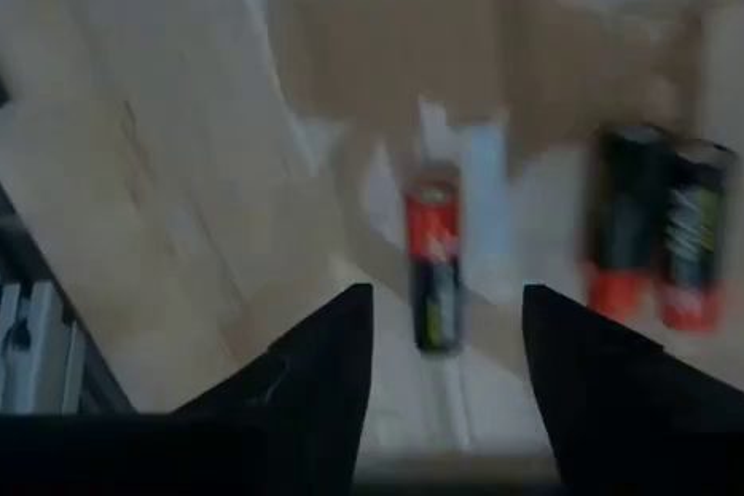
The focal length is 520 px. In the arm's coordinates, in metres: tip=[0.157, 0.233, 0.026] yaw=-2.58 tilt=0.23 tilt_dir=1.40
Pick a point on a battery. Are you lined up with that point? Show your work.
Battery: pixel (432, 198)
Spot straight below the gripper: (455, 247)
Offset right in the image ≈ -0.007 m
Offset up in the image ≈ 0.011 m
Image right, in the arm's axes = (cos(yaw), sin(yaw)) = (cos(-2.58), sin(-2.58)) = (-0.846, -0.533)
Image up, in the arm's axes = (-sin(yaw), cos(yaw)) = (0.533, -0.846)
Move = offset right * image right + offset up * image up = -0.007 * (-0.846, -0.533) + 0.011 * (0.533, -0.846) = (0.012, -0.006) m
Target = tip + move = (0.157, 0.233) + (0.012, -0.006) = (0.169, 0.227) m
Length of the move = sqrt(0.012^2 + (-0.006)^2) = 0.013 m
Lined up (within 0.02 m)? 0.013 < 0.02, so yes
